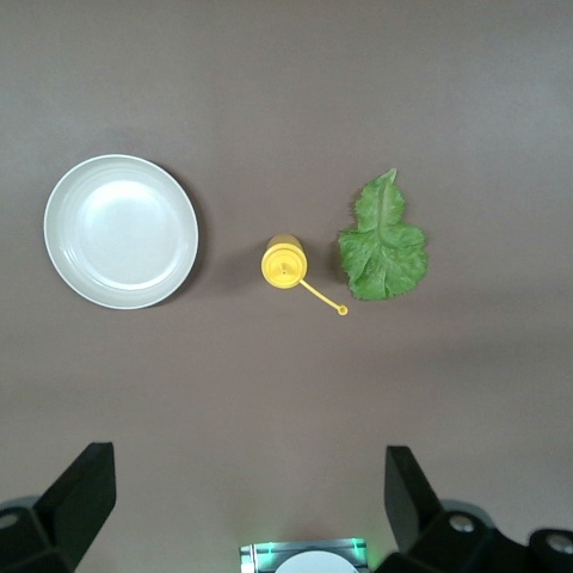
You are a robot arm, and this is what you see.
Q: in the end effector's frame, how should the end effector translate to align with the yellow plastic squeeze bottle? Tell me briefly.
15 millimeters to the right and 49 millimeters up, roughly.
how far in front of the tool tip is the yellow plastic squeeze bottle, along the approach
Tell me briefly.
Approx. 313 millimeters.
